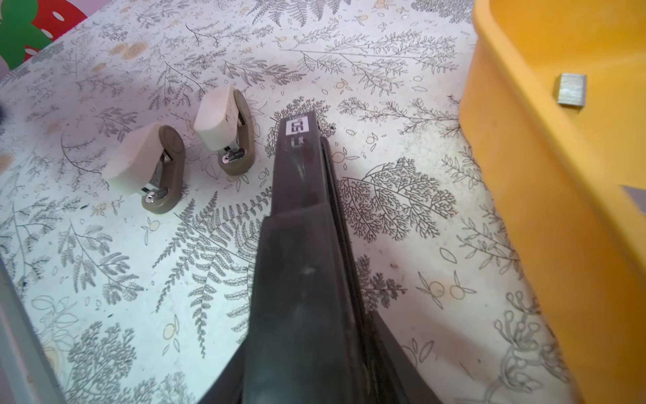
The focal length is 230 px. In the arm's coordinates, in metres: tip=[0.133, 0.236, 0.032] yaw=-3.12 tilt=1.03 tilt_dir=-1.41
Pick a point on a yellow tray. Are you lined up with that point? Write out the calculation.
Yellow tray: pixel (557, 157)
Going straight down, the gripper lands at: (316, 325)
Error right in the image ≈ 0.082 m
Error up in the image ≈ 0.037 m
Image right, in the arm's axes = (cos(yaw), sin(yaw)) = (cos(-3.12), sin(-3.12)) = (-1.000, -0.022)
Image up, in the arm's axes = (-sin(yaw), cos(yaw)) = (0.022, -1.000)
Move = error right * image right + error up * image up = 0.082 * (-1.000, -0.022) + 0.037 * (0.022, -1.000) = (-0.081, -0.039) m
Goal = tip + move = (0.133, 0.236) + (-0.081, -0.039) = (0.052, 0.197) m
Distance to move = sqrt((-0.081)^2 + (-0.039)^2) = 0.090 m
Lined up (within 0.02 m)? 0.090 >= 0.02, so no
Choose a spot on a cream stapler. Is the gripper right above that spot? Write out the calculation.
Cream stapler: pixel (144, 167)
Going straight down, the gripper lands at: (316, 325)
Error right in the image ≈ -0.115 m
Error up in the image ≈ 0.090 m
Image right, in the arm's axes = (cos(yaw), sin(yaw)) = (cos(-3.12), sin(-3.12)) = (-1.000, -0.022)
Image up, in the arm's axes = (-sin(yaw), cos(yaw)) = (0.022, -1.000)
Move = error right * image right + error up * image up = -0.115 * (-1.000, -0.022) + 0.090 * (0.022, -1.000) = (0.117, -0.087) m
Goal = tip + move = (0.133, 0.236) + (0.117, -0.087) = (0.250, 0.149) m
Distance to move = sqrt(0.117^2 + (-0.087)^2) = 0.146 m
Lined up (within 0.02 m)? 0.146 >= 0.02, so no
